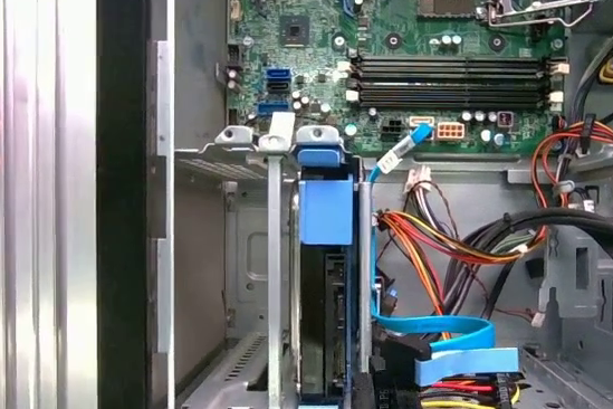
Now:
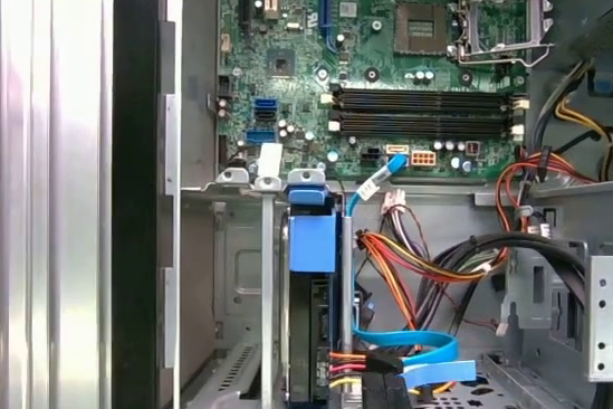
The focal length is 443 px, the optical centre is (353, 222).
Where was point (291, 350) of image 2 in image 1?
[303, 335]
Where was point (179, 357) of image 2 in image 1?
[173, 340]
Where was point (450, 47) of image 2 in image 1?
[479, 9]
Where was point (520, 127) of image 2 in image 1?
[559, 95]
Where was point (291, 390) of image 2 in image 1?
[303, 381]
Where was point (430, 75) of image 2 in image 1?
[457, 40]
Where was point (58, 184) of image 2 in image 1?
[64, 165]
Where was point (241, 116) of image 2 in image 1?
[253, 89]
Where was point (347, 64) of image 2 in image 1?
[366, 30]
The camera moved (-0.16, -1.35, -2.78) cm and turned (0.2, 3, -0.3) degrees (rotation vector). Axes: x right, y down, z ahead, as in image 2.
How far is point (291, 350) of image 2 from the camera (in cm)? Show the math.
Same point in image 1: (303, 335)
Lens distortion: small
Without the rotation = (303, 335) rotated by (-0.2, -3, 0.3) degrees = (279, 337)
Shift in y = 337 - 350 = -13 px
Pixels from centre = 337 - 222 = 115 px
Depth = (focal length · move down - pixels from centre · move ahead) / shift = (443 · (-1.35) - 115 · (-2.78)) / (-13) = (-598.05 - (-319.7)) / (-13) = -278.35 / (-13) = 21.4 cm
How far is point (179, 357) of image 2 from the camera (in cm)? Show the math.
Same point in image 1: (173, 340)
Lens distortion: small
Without the rotation = (173, 340) rotated by (-0.2, -3, 0.3) degrees = (145, 343)
Shift in x = 145 - 179 = -34 px
Pixels from centre = 145 - 353 = -208 px
Depth = (focal length · move right - pixels from centre · move ahead) / shift = (443 · (-0.16) - (-208) · (-2.78)) / (-34) = (-70.88 - 578.24) / (-34) = -649.12 / (-34) = 19.1 cm
